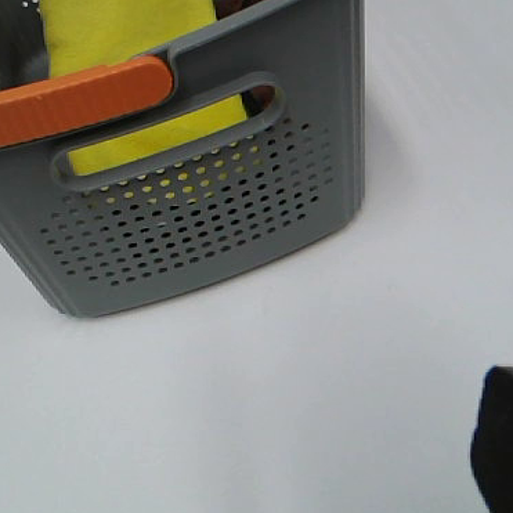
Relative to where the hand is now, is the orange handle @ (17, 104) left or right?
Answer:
Left
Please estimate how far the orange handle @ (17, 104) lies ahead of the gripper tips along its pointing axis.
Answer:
186 millimeters
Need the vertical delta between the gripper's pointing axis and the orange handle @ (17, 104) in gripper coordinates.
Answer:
Up by 22 millimeters
